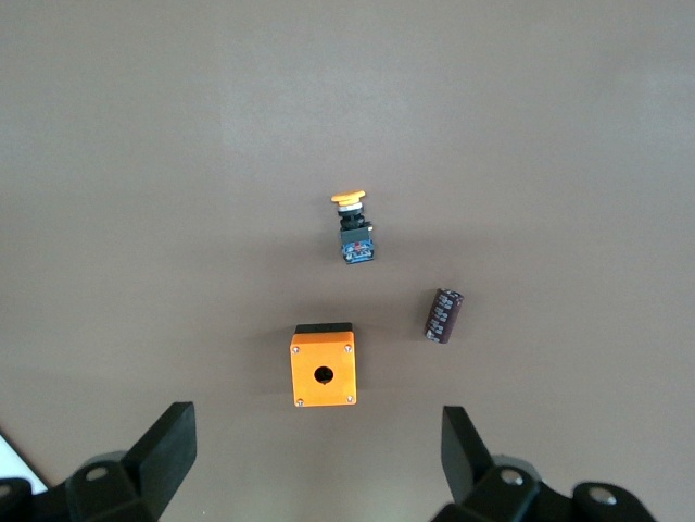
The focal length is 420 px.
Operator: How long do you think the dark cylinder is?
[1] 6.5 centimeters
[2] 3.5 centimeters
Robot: 1
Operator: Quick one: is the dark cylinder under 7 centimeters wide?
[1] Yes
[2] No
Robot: 1
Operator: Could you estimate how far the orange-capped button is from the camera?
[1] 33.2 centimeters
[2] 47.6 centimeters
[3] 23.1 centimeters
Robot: 2
